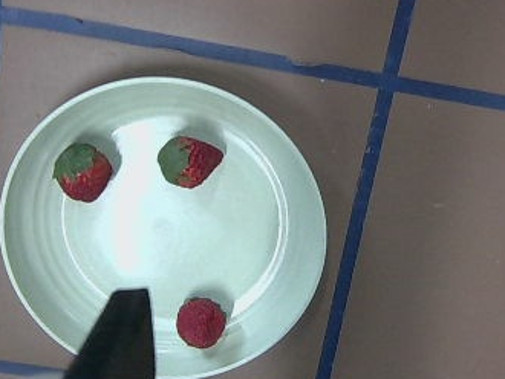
1. The distance from the gripper fingertips to the strawberry at x=83, y=170 is what?
A: 29.3cm
B: 112.1cm
C: 15.0cm
D: 57.3cm
A
2. Please report the left/right offset of the plate at x=239, y=239 from the gripper.
A: 6.6cm to the right
B: 6.6cm to the left
B
3. What distance along the pointing axis separates the jaws from the plate at x=239, y=239?
A: 28.2cm
B: 3.0cm
C: 6.4cm
D: 13.4cm
A
